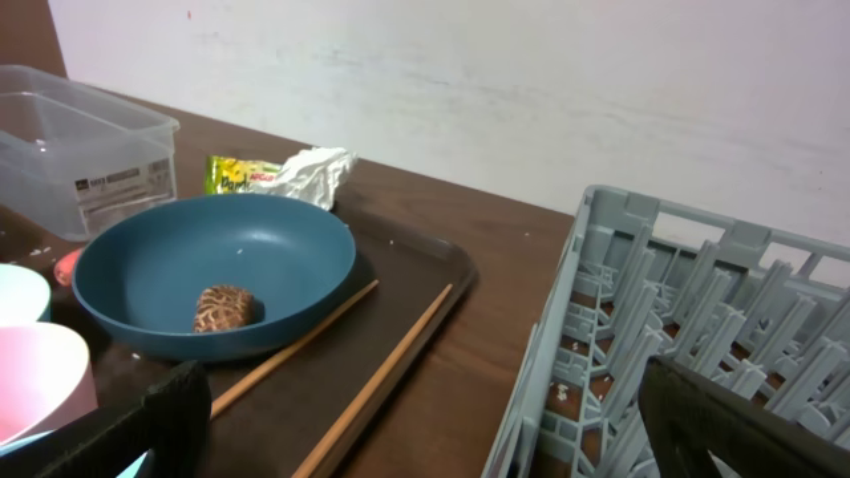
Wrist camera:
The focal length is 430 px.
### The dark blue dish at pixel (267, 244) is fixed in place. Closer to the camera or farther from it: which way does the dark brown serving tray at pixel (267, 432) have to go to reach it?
farther

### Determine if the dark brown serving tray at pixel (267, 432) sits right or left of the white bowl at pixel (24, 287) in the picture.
right

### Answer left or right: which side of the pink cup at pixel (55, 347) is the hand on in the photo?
right

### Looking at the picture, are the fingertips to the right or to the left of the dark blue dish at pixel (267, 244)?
right

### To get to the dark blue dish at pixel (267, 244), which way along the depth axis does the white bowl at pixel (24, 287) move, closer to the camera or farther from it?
farther

